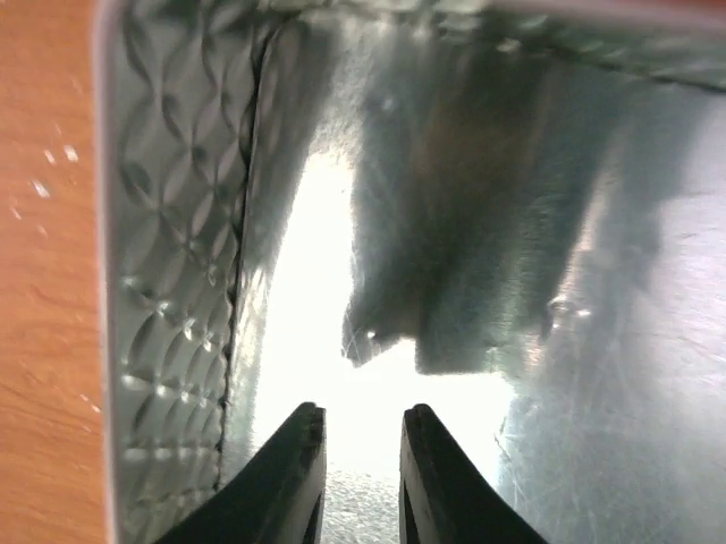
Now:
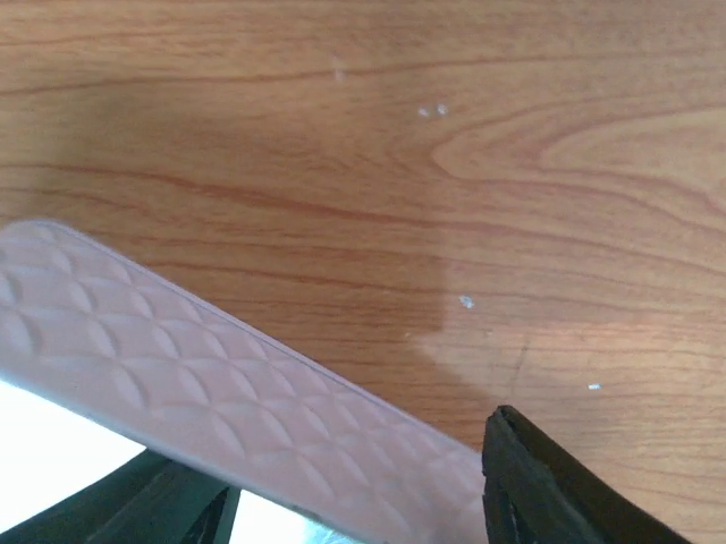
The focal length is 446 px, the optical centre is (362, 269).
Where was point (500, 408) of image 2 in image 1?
on the gripper
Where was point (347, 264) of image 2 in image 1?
out of view
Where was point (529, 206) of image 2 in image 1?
out of view
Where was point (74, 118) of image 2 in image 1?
out of view
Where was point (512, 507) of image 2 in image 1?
on the gripper
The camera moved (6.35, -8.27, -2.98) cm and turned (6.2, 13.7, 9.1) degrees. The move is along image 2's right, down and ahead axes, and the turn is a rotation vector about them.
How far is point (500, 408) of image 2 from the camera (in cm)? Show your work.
Same point in image 1: it moves with the camera, so can't triangulate
Estimated depth: about 8.8 cm
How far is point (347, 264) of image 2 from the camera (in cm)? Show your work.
Same point in image 1: out of view, so can't triangulate
Estimated depth: about 11.0 cm
